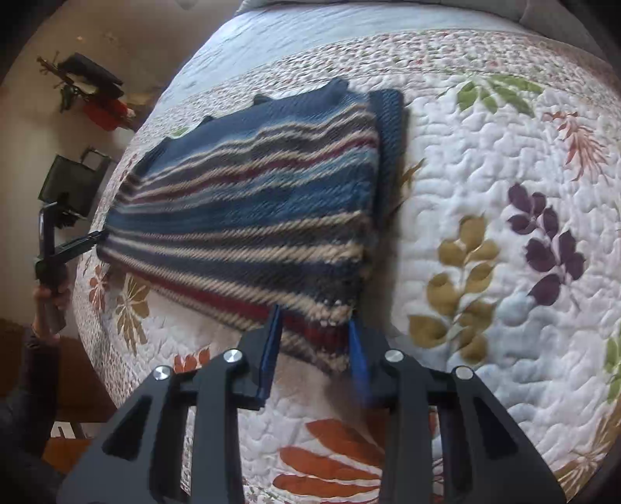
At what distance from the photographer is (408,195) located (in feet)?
0.532

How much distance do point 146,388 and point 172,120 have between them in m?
0.677

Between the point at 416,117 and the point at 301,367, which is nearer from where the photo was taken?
the point at 301,367

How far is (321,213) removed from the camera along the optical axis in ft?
0.459

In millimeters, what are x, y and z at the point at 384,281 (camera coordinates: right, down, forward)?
(47, 18, 152)

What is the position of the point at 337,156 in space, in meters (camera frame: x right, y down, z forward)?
(0.017, -0.068, 0.153)

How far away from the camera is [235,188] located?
19.3 cm

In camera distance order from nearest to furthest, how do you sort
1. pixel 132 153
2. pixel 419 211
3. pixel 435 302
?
pixel 435 302
pixel 419 211
pixel 132 153

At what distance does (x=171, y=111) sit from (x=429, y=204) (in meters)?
0.750

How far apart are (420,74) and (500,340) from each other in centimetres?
27.6

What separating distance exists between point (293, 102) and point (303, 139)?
0.080 metres

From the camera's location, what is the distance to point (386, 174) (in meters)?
0.158

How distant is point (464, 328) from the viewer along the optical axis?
0.384 ft

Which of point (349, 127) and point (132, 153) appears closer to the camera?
point (349, 127)

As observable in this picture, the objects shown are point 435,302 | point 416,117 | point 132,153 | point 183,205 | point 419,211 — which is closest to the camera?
point 435,302

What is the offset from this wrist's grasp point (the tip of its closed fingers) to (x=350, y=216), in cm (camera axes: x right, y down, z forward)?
(2.0, -5.7, 0.1)

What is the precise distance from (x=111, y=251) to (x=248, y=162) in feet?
1.048

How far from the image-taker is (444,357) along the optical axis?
11.7 cm

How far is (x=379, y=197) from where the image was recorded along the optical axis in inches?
6.07

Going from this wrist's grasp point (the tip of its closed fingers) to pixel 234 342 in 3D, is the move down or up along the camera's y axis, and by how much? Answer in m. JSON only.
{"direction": "down", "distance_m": 0.040}

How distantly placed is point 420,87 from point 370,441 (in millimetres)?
320

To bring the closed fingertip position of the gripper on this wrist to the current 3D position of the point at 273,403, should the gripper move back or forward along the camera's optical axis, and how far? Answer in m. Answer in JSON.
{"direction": "forward", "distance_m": 0.026}

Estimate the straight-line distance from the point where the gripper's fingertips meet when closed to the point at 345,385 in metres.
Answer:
0.054

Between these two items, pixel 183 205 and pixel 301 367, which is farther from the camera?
pixel 183 205

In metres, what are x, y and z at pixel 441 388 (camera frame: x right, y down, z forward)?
(0.042, 0.044, 0.061)

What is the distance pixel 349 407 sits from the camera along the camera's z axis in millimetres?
132

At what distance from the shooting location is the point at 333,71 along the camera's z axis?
0.871ft
